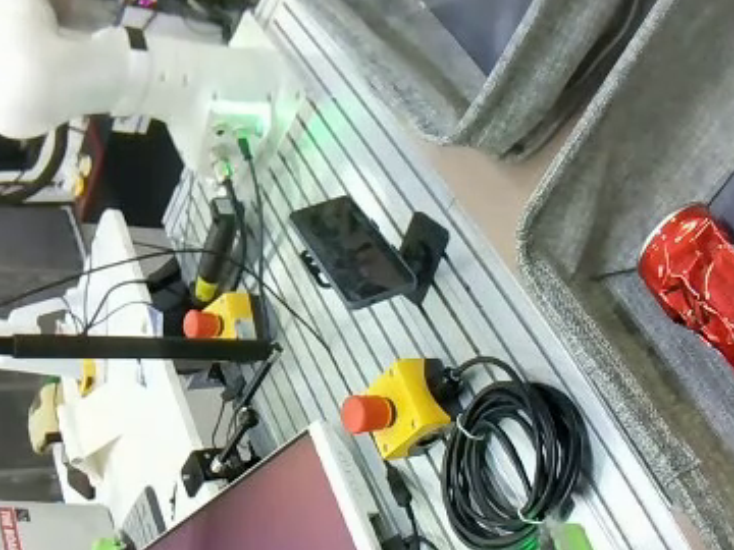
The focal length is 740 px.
The surface at 616,102 from the surface at 704,526, distance? ~20.2 cm
Order the surface at 290,29 and the surface at 667,357 by distance to the camera: which is closest? the surface at 667,357
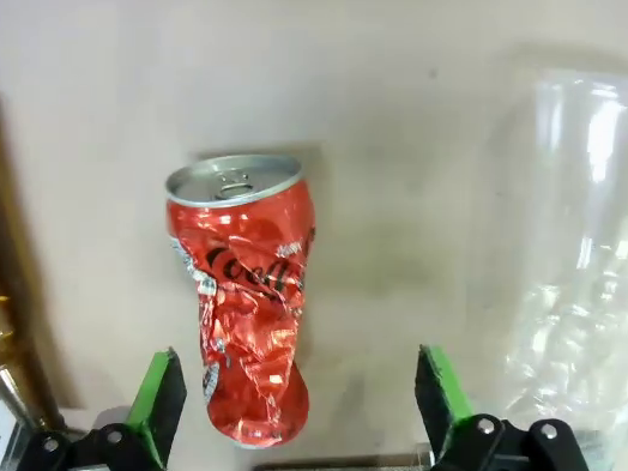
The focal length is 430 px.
The surface at 173,139 from the surface at 346,106, distance? ~7.5 cm
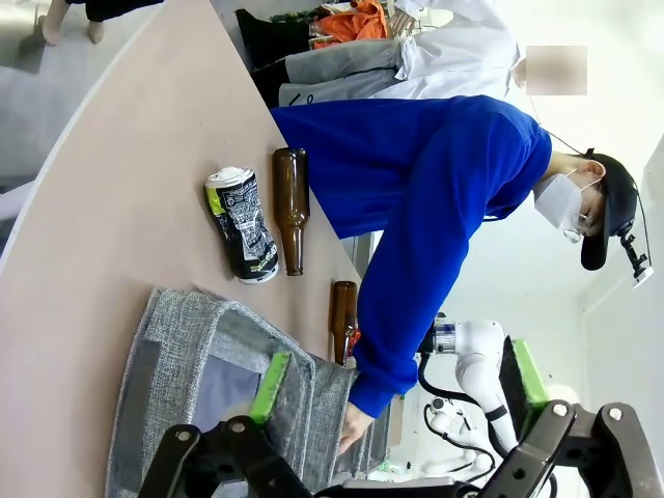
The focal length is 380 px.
The surface at 188,200 from the surface at 488,299, distance? ~371.5 cm
